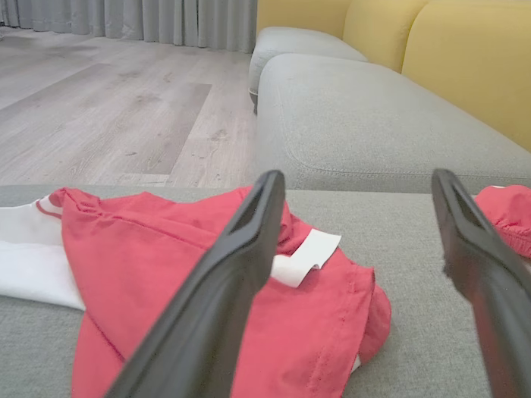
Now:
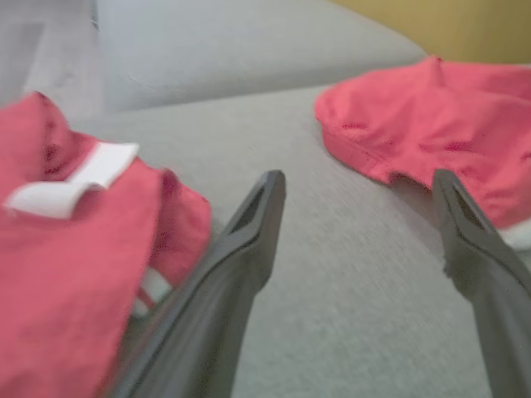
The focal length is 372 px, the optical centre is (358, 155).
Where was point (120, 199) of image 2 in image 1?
[335, 282]
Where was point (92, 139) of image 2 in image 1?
[302, 222]
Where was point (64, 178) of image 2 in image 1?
[289, 252]
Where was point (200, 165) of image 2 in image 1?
[368, 257]
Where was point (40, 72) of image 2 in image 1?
[202, 125]
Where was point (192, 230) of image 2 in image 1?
[380, 320]
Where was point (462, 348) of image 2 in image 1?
out of view
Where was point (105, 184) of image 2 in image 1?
[320, 265]
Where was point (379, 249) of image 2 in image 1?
hidden
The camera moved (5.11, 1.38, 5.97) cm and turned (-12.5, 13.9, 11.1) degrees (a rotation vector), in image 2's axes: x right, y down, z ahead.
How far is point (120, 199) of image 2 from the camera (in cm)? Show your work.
Same point in image 1: (335, 282)
Lens distortion: small
Without the rotation = (335, 282) rotated by (12.5, -13.9, -11.1) degrees = (262, 210)
Disparity in x = 262 - 120 = 142 px
Pixels from centre = 262 - 358 = -96 px
Depth = (focal length · move right - pixels from centre · move ahead) / disparity = (372 · 5.11 - (-96) · 5.97) / 142 = (1900.92 - (-573.12)) / 142 = 2474.04 / 142 = 17.4 cm
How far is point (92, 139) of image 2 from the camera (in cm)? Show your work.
Same point in image 1: (302, 222)
Lens distortion: too large to triangulate
Depth ≈ 22.2 cm
